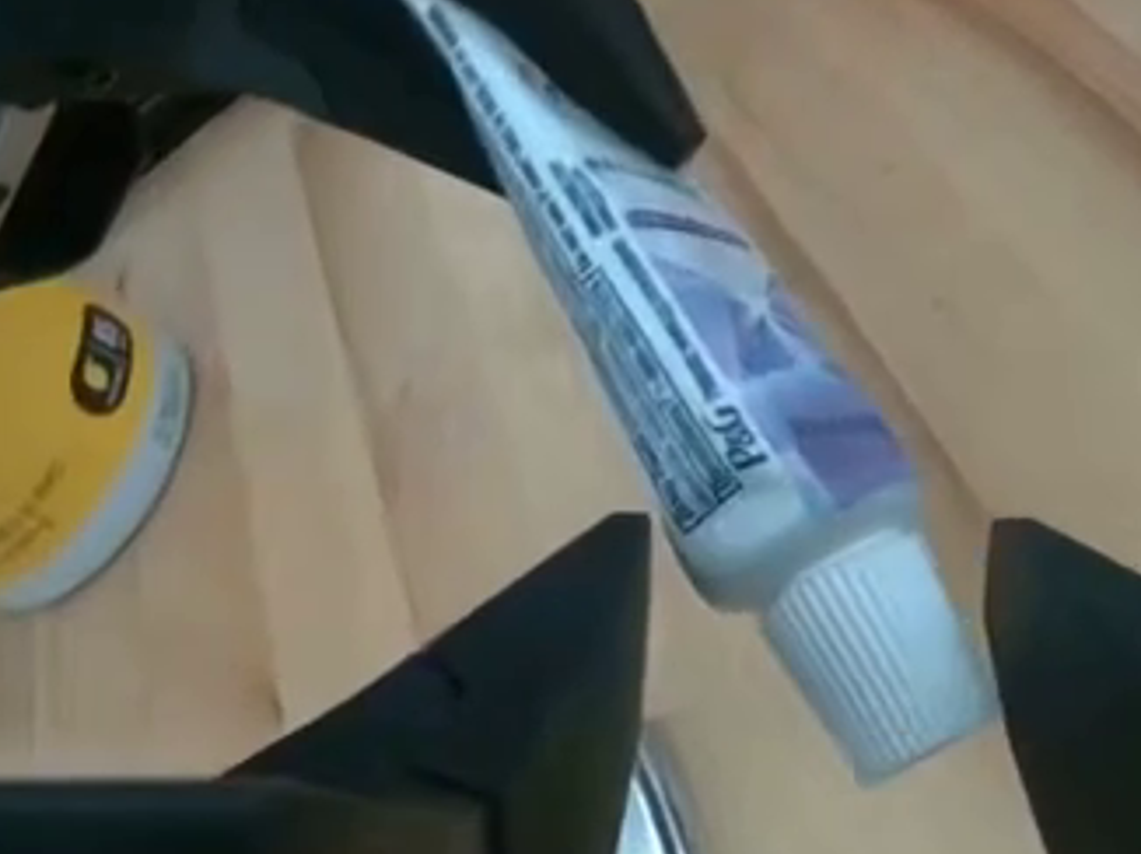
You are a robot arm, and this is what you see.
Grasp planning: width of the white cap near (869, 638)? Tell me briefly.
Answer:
Looks like 1.5 cm.
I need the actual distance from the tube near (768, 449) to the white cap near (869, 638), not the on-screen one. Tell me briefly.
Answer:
Straight line: 1.9 cm.
